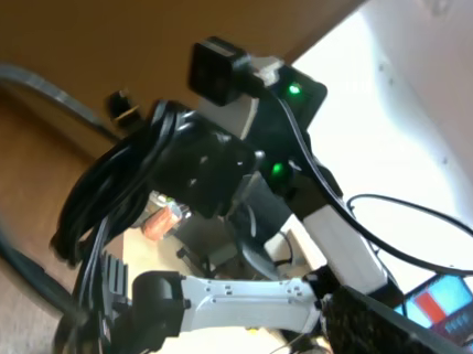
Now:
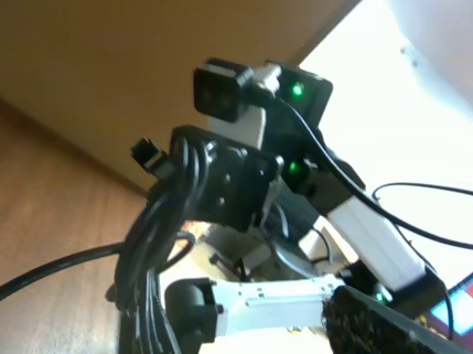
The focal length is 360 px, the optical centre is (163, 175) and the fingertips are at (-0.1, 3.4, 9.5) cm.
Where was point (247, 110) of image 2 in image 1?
[238, 98]
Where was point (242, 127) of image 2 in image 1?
[229, 114]
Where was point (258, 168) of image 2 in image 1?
[237, 158]
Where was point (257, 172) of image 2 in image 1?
[235, 162]
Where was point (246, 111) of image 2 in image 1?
[237, 98]
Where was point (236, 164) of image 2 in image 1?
[215, 149]
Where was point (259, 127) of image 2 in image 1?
[247, 117]
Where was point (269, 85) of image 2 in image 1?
[264, 75]
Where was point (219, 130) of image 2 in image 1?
[207, 113]
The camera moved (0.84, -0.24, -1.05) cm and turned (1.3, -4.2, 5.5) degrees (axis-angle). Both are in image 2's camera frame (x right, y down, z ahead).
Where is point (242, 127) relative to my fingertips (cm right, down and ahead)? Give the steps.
Same point in image 1: (229, 114)
Lens distortion: too large to triangulate
Depth ~ 30.3 cm
Right of the camera = (x - centre x) * depth / focal length = (242 - 163) * 30.3 / 360 = 6.6 cm
Down from the camera = (y - centre y) * depth / focal length = (127 - 175) * 30.3 / 360 = -4.0 cm
From the fingertips = (right, down, depth) - fingertips = (6.6, -4.0, 30.3) - (-0.1, 3.4, 9.5) = (6.7, -7.4, 20.8) cm
If I closed now, would that point be between the fingertips? no
